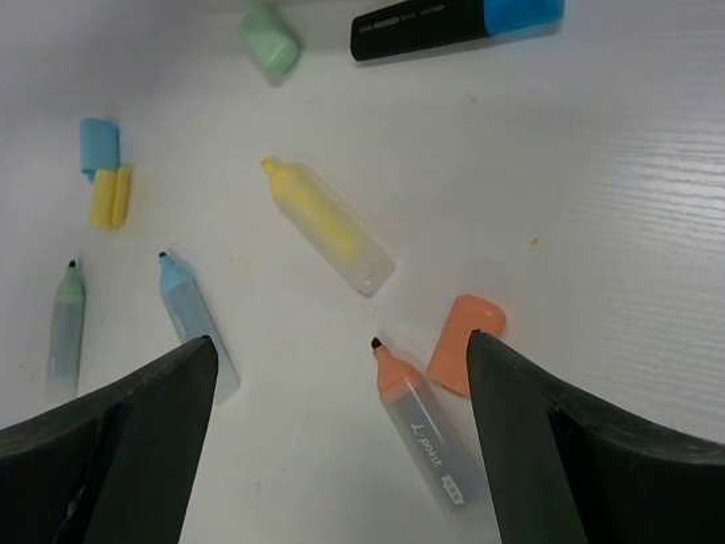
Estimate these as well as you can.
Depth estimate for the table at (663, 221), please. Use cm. 20.7 centimetres
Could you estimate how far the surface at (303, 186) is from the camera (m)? 0.278 metres
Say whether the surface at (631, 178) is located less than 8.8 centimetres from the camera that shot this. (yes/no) No
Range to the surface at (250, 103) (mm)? 320 millimetres
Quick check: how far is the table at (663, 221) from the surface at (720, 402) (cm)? 7.1 centimetres
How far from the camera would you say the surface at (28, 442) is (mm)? 77 millimetres
